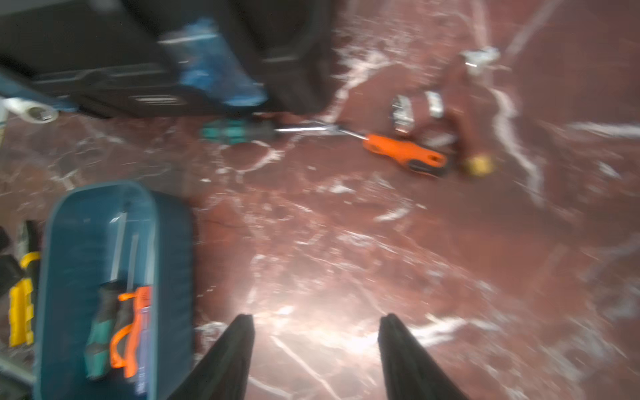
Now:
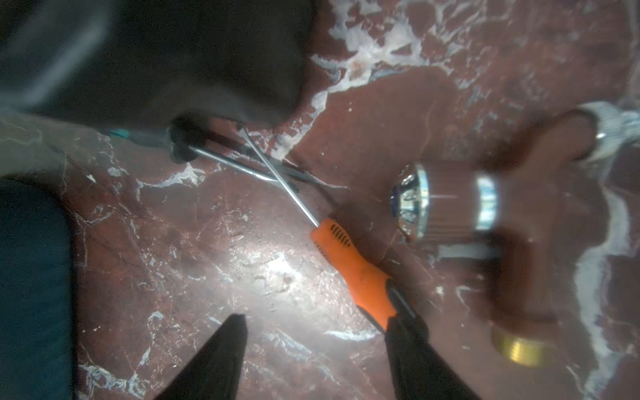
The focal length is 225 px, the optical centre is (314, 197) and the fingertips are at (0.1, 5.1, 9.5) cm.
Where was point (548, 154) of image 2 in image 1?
[453, 77]
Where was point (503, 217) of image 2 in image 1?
[446, 108]
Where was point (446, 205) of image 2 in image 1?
[418, 105]
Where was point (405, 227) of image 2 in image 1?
[403, 129]
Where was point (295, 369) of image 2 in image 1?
[364, 255]
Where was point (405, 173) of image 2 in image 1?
[395, 103]
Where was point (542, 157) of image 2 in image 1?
[452, 79]
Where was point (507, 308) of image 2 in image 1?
[465, 151]
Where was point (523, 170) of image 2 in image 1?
[446, 87]
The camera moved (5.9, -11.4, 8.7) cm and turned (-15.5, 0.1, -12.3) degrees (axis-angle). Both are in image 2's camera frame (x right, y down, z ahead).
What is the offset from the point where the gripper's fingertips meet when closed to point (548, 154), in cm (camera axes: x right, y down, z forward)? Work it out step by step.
In image 1: (453, 77)
Lens distortion: small, but non-square pixels can throw off triangulation
Estimated depth: about 9.6 cm
Right of the camera: about 10.1 cm
Down from the camera: about -1.7 cm
From the fingertips = (right, down, depth) - fingertips = (10.1, -1.7, 9.6) - (0.1, 5.1, 9.5) = (10.0, -6.8, 0.1) cm
Between the fingers? no
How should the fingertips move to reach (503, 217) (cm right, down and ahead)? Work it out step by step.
In image 1: (446, 108)
Lens distortion: small, but non-square pixels can throw off triangulation
Estimated depth: about 9.5 cm
Right of the camera = (x - centre x) * depth / focal length = (503 - 314) * 9.5 / 225 = 8.0 cm
Down from the camera = (y - centre y) * depth / focal length = (217 - 197) * 9.5 / 225 = 0.8 cm
From the fingertips = (right, down, depth) - fingertips = (8.0, 0.8, 9.5) - (0.1, 5.1, 9.5) = (7.9, -4.3, 0.0) cm
Between the fingers? no
